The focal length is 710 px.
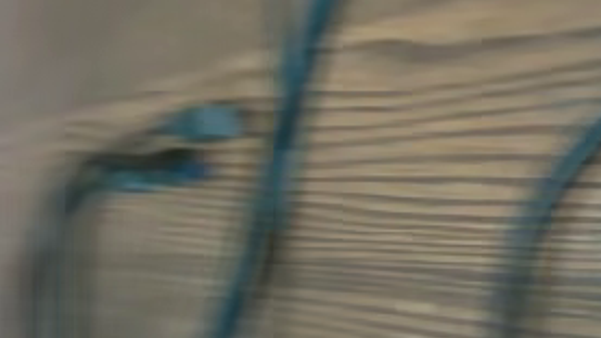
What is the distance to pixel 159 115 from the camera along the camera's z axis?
12.38 inches

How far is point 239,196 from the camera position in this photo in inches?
10.46

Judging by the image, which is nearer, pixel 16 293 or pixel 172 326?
pixel 172 326

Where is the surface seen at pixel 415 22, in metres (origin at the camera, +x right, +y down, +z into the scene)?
(0.033, -0.042, 0.200)

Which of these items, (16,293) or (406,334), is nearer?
(406,334)

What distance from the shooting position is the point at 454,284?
0.19 meters

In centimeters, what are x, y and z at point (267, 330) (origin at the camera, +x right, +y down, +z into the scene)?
(-1.1, 5.7, 25.0)

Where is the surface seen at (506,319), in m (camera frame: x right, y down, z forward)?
(0.052, 0.038, 0.172)

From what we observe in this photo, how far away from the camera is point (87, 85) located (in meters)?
0.37

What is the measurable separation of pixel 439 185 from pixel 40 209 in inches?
11.46

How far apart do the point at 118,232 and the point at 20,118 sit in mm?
144

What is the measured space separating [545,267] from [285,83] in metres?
0.12

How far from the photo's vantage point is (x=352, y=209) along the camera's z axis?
0.22 metres

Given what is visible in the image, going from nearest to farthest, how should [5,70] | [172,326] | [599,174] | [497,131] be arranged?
1. [599,174]
2. [497,131]
3. [172,326]
4. [5,70]

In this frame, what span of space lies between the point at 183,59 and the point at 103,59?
0.252 ft

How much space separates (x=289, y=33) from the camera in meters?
0.25

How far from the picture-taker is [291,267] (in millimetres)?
240

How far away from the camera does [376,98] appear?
0.21 meters

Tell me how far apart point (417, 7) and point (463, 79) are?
1.09 inches

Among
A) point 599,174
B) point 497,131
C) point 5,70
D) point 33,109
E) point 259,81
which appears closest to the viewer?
point 599,174

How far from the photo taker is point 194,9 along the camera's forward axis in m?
0.29

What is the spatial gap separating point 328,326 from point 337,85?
0.08m

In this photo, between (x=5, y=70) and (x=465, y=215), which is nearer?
(x=465, y=215)
